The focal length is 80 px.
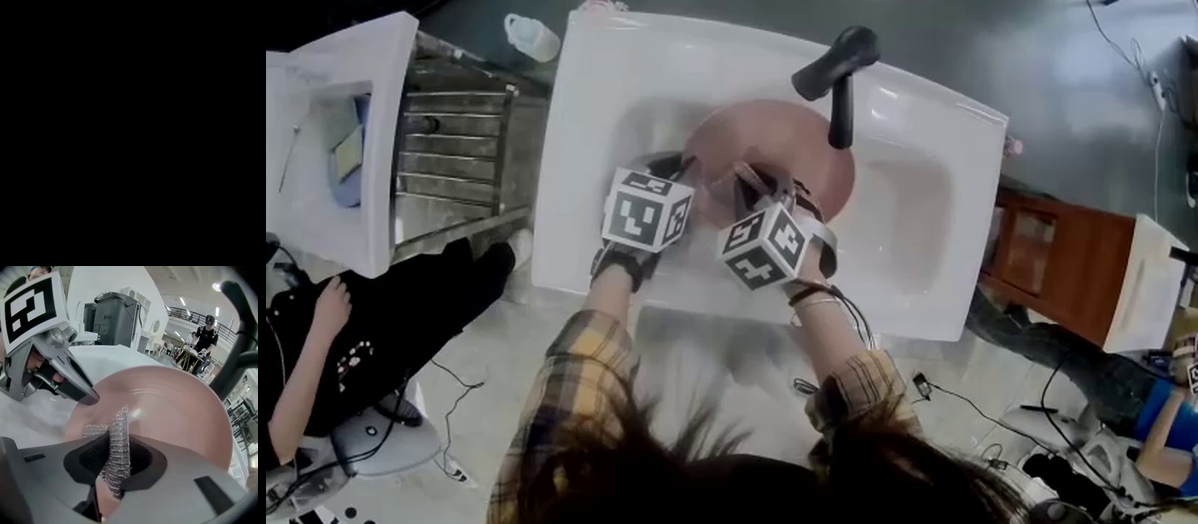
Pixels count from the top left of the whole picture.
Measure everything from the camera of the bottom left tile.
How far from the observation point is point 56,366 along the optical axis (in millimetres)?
68

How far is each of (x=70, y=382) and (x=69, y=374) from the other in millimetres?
11

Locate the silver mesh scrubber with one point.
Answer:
[120, 432]

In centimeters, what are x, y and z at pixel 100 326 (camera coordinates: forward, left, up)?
(75.0, 34.4, 90.2)

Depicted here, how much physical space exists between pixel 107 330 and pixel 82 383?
3.367ft

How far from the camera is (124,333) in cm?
83.6

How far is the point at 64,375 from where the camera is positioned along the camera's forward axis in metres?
0.079

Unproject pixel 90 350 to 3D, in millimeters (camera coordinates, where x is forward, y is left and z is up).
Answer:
(205, 120, 147)

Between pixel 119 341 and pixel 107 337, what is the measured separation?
0.165 metres

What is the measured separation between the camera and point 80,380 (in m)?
0.101

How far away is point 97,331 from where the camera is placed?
2.674 feet

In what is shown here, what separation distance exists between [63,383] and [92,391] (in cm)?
4.9

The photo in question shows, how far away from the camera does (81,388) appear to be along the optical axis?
10.0 cm

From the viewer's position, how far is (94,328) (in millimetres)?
821

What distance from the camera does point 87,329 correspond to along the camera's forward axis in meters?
0.963
